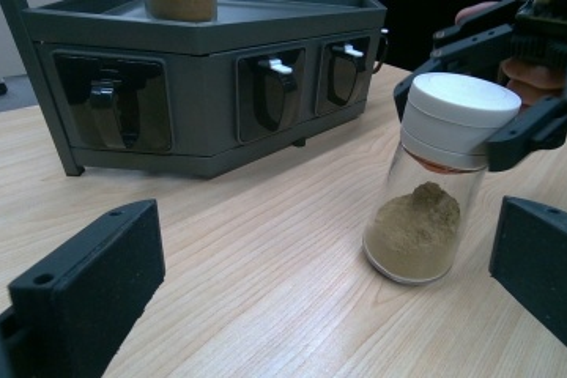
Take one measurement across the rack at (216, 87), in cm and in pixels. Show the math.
True size ≈ 36.6 cm
Edge pixels: (33, 88), (369, 88)
Size in the image = 369 - 33 = 336 px
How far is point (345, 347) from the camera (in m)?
0.199
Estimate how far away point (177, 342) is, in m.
0.193
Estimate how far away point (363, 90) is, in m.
0.455
